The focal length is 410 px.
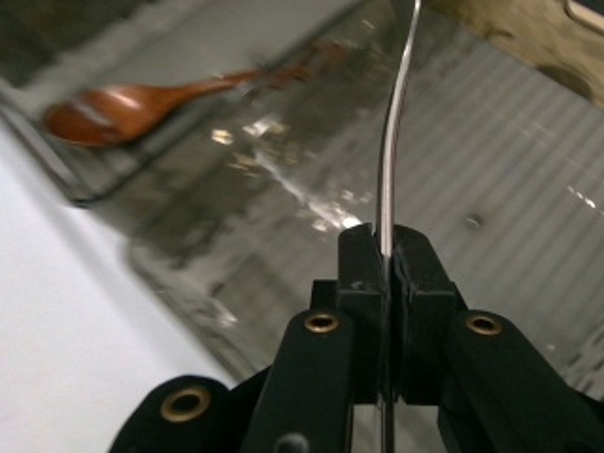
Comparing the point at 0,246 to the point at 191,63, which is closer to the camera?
the point at 0,246

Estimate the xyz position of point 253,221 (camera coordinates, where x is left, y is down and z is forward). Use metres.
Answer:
(0.026, -0.003, 0.229)

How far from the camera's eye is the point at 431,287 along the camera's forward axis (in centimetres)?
7.5

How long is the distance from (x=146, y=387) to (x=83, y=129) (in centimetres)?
14.7

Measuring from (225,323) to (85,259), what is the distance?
90 mm

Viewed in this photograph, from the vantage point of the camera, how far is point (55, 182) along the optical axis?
259 millimetres

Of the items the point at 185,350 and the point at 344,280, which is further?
the point at 185,350

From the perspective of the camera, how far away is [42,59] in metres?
0.299

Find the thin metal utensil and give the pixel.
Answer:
(395, 123)

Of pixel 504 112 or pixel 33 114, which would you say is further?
pixel 33 114

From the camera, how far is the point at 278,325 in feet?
0.677

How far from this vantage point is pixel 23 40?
12.14 inches

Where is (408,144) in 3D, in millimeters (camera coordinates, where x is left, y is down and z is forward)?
(-63, -48, 236)

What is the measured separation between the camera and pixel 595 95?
0.747ft

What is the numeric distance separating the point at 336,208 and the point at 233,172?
2.55 inches

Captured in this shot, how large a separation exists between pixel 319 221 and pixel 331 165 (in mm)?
35

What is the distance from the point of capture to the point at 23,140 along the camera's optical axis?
0.275 m

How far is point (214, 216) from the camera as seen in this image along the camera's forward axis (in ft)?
0.766
